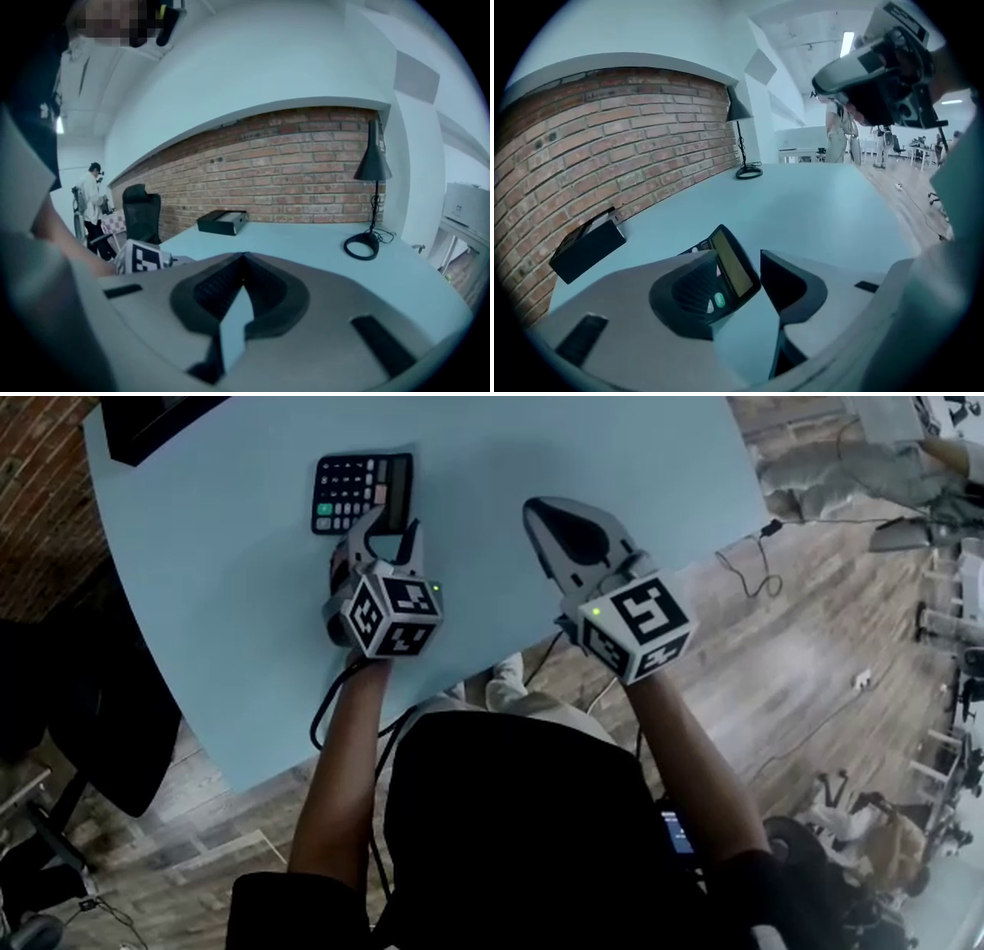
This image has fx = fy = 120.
Question: Distance of the spot at (827, 177) from camera < 80 cm? Write 1 for yes and 0 for no.
Answer: 1

Question: Distance of the spot at (792, 125) from camera < 700 cm? Write 1 for yes and 0 for no.
Answer: 1

Question: Distance of the spot at (644, 142) from camera < 30 cm? Write 1 for yes and 0 for no.
Answer: 0

